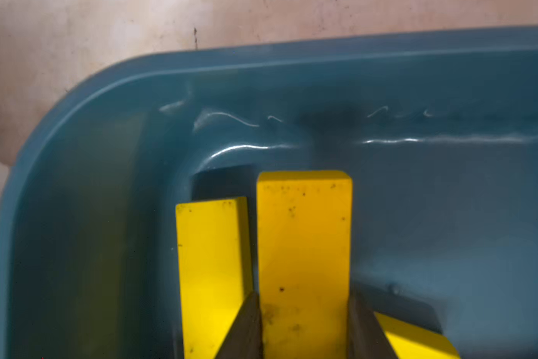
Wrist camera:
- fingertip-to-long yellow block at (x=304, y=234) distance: 3.6 centimetres
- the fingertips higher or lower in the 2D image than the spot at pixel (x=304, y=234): lower
